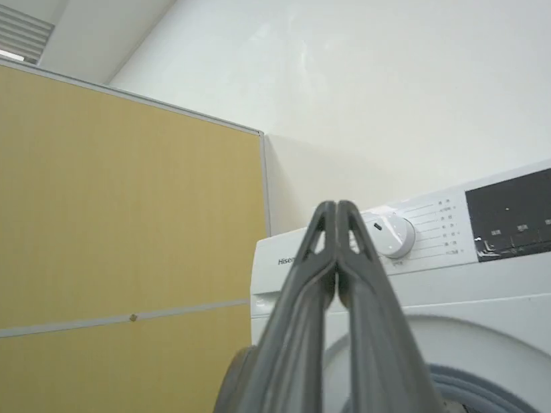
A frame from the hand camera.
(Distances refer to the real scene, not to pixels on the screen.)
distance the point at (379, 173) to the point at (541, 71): 49.5 centimetres
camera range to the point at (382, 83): 100.0 centimetres
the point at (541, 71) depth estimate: 61.9 centimetres
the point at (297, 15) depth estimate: 125.5 centimetres
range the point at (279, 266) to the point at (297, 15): 110.3 centimetres
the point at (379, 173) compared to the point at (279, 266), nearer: the point at (279, 266)
